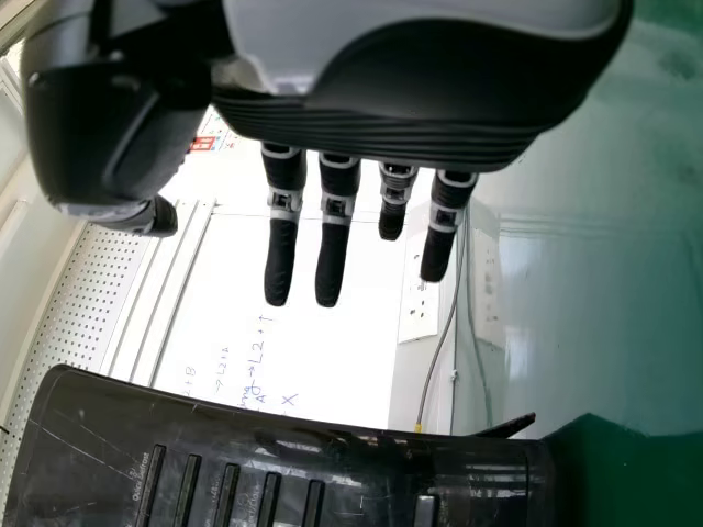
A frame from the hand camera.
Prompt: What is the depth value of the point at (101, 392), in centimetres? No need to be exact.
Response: 18 cm

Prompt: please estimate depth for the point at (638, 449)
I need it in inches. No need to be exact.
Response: 4 in

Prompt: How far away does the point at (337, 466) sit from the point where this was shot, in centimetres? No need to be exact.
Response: 16 cm

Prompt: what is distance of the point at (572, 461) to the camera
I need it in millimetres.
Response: 155 mm

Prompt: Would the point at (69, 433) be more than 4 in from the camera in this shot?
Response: yes

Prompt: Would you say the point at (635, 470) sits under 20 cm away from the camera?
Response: yes

